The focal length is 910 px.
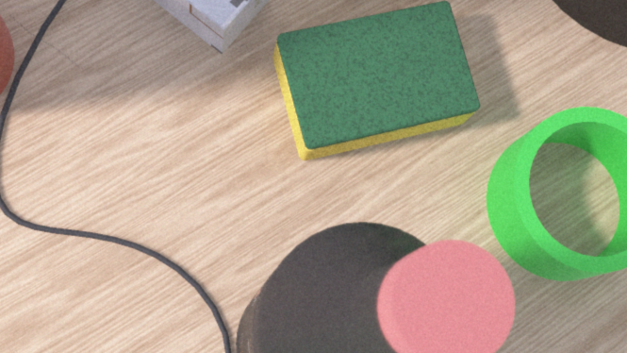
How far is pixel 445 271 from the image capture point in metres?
0.212

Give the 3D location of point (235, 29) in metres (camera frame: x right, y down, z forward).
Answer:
(-0.044, -0.083, 0.517)

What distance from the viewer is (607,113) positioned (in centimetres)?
50.3

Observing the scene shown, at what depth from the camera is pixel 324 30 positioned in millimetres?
507

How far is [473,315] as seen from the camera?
0.692 ft

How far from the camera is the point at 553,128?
1.631 feet

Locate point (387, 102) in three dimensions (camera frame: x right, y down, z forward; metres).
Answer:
(0.041, -0.041, 0.503)

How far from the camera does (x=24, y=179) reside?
503 mm

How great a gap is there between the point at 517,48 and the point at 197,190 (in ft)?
0.703

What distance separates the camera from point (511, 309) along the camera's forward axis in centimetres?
21.2

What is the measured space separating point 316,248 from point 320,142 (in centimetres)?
18.5

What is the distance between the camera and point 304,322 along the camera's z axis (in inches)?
11.46

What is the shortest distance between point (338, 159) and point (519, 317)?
141 mm

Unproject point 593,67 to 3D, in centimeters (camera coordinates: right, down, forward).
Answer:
(17.5, -6.8, 56.1)

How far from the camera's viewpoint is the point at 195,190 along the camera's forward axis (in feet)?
1.684
